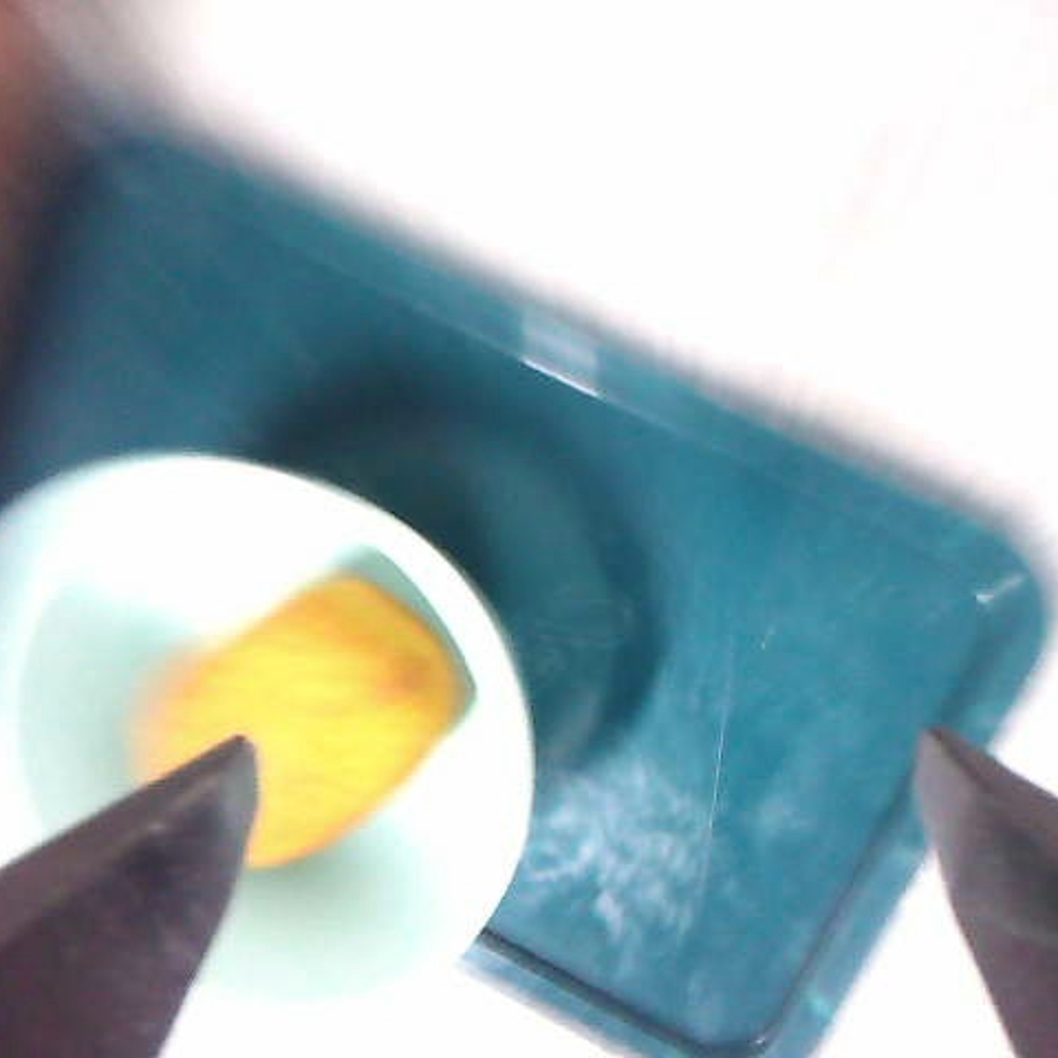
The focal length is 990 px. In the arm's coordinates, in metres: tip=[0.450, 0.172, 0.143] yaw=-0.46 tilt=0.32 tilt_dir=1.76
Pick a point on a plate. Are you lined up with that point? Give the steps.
Plate: pixel (792, 662)
Where the gripper would land: (684, 595)
Gap right in the image: about 0.025 m
Gap up in the image: about -0.015 m
Image right, in the arm's axes = (cos(yaw), sin(yaw)) = (cos(-0.46), sin(-0.46)) = (0.896, -0.444)
Image up, in the arm's axes = (-sin(yaw), cos(yaw)) = (0.444, 0.896)
Move = gap right * image right + gap up * image up = 0.025 * (0.896, -0.444) + (-0.015) * (0.444, 0.896) = (0.016, -0.025) m
Goal = tip + move = (0.450, 0.172) + (0.016, -0.025) = (0.466, 0.147) m
Length of the move = sqrt(0.016^2 + (-0.025)^2) = 0.030 m
Lined up (within 0.02 m)? 0.030 >= 0.02, so no
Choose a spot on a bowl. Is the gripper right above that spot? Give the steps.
Bowl: pixel (84, 552)
Where the gripper would land: (684, 595)
Gap right in the image: about -0.124 m
Gap up in the image: about 0.011 m
Image right, in the arm's axes = (cos(yaw), sin(yaw)) = (cos(-0.46), sin(-0.46)) = (0.896, -0.444)
Image up, in the arm's axes = (-sin(yaw), cos(yaw)) = (0.444, 0.896)
Move = gap right * image right + gap up * image up = -0.124 * (0.896, -0.444) + 0.011 * (0.444, 0.896) = (-0.106, 0.065) m
Goal = tip + move = (0.450, 0.172) + (-0.106, 0.065) = (0.344, 0.237) m
Length of the move = sqrt((-0.106)^2 + 0.065^2) = 0.124 m
Lined up (within 0.02 m)? 0.124 >= 0.02, so no
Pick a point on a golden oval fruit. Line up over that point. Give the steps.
Golden oval fruit: pixel (307, 717)
Where the gripper would land: (684, 595)
Gap right in the image: about -0.073 m
Gap up in the image: about -0.021 m
Image right, in the arm's axes = (cos(yaw), sin(yaw)) = (cos(-0.46), sin(-0.46)) = (0.896, -0.444)
Image up, in the arm's axes = (-sin(yaw), cos(yaw)) = (0.444, 0.896)
Move = gap right * image right + gap up * image up = -0.073 * (0.896, -0.444) + (-0.021) * (0.444, 0.896) = (-0.075, 0.014) m
Goal = tip + move = (0.450, 0.172) + (-0.075, 0.014) = (0.375, 0.186) m
Length of the move = sqrt((-0.075)^2 + 0.014^2) = 0.076 m
Lined up already (within 0.02 m)? 0.076 >= 0.02, so no
